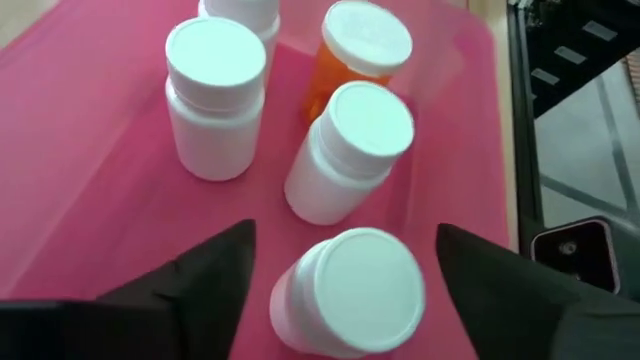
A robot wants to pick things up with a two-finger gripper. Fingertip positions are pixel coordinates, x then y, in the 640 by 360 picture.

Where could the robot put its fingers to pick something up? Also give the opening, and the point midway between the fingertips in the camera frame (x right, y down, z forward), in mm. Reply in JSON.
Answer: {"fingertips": [[286, 121], [399, 195]], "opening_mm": 61, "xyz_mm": [9, -11, 148]}

